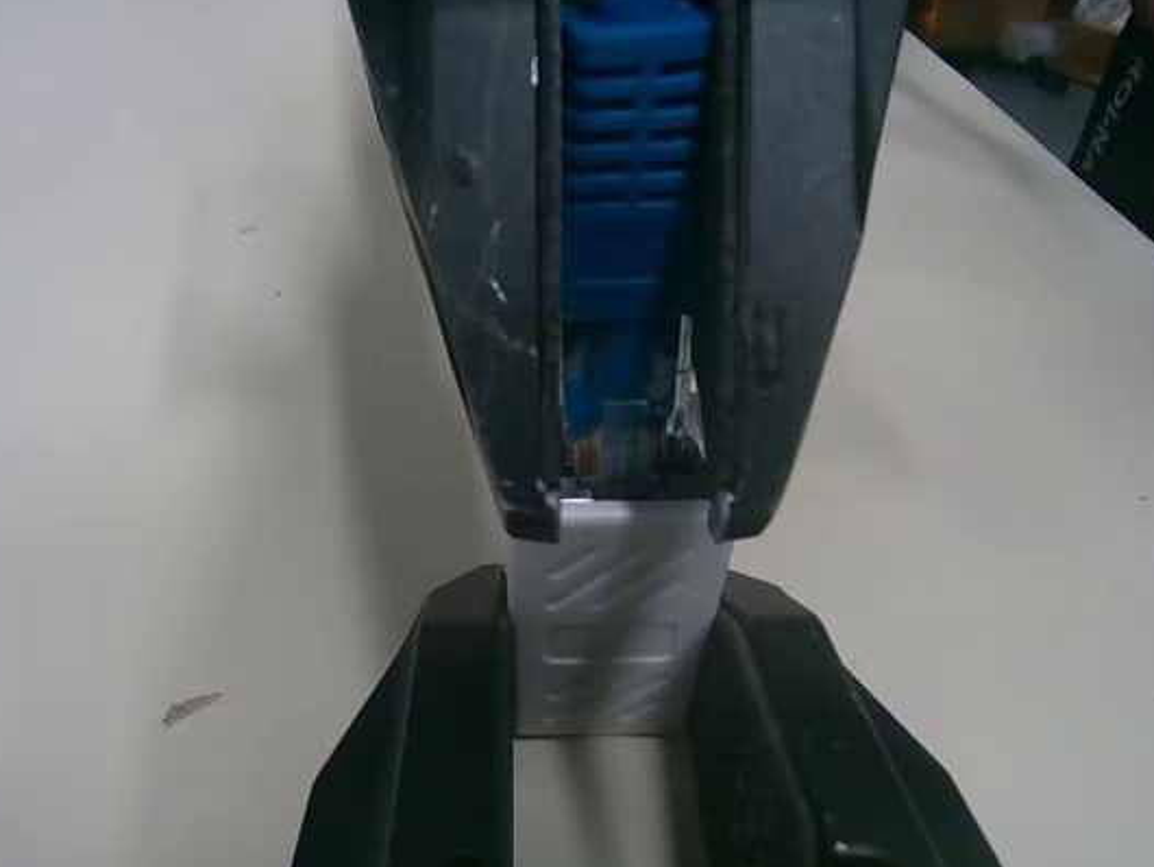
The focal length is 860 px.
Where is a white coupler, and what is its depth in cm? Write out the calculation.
Location: (612, 624)
Opposite edges: (512, 618), (710, 618)
Apparent size = 710 − 512 = 198 px
Actual size ≈ 1.8 cm
Depth = focal length × actual size ÷ apparent size = 860 × 1.8 ÷ 198 = 7.8 cm
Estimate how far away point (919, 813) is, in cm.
6.2
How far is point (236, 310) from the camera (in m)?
0.161
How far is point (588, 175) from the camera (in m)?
0.064
